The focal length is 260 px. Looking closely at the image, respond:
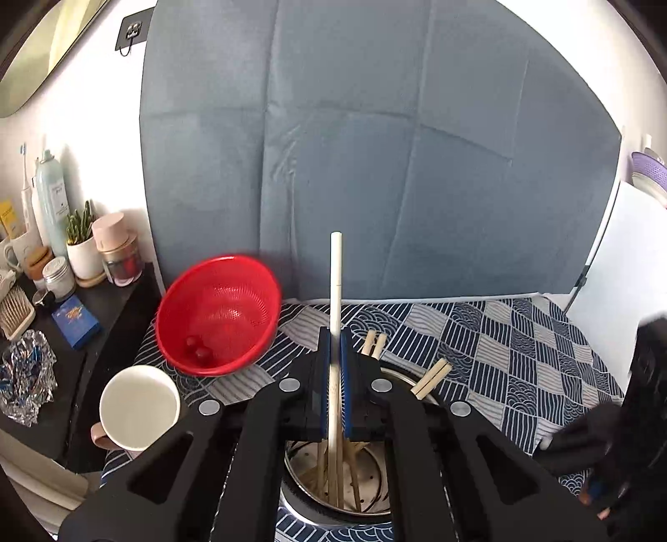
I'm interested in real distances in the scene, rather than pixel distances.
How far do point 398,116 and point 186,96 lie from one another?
0.909 ft

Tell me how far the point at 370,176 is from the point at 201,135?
232 mm

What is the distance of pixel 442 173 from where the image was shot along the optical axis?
33.9cm

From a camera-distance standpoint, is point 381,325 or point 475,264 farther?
point 475,264

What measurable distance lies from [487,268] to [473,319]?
11.0 centimetres

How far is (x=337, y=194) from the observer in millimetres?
340

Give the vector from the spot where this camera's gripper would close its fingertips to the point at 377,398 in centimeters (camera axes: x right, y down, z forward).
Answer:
(1.4, 0.4, -5.9)

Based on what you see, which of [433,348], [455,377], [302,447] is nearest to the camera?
[302,447]

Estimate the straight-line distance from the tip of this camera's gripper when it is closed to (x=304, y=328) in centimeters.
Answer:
26.3

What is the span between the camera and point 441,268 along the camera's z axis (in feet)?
1.455

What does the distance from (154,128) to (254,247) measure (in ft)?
0.767

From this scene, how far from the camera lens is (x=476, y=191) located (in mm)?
362

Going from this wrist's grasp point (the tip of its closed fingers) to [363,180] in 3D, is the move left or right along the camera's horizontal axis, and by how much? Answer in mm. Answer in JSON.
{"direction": "right", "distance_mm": 41}

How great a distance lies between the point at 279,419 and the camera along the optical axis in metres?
0.063

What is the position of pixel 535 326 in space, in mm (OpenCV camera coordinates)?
(484, 131, 464)

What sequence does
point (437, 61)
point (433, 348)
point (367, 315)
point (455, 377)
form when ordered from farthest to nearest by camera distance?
point (367, 315) → point (433, 348) → point (455, 377) → point (437, 61)

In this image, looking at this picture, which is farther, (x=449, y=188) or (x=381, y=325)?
(x=381, y=325)

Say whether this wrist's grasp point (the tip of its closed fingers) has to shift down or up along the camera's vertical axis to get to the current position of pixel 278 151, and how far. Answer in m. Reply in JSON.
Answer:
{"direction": "up", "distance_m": 0.187}

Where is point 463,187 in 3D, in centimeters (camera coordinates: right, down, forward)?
(20.8, -13.3, 35.6)

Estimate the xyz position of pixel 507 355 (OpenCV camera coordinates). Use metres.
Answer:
(0.327, 0.158, 0.382)

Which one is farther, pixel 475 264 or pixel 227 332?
pixel 475 264

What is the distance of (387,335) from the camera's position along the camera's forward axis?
0.399 meters

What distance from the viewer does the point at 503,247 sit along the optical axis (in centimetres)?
44.0

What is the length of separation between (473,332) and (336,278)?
0.411 m

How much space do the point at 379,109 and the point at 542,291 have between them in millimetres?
676

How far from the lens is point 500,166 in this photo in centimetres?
34.1

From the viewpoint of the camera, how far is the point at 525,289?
0.539m
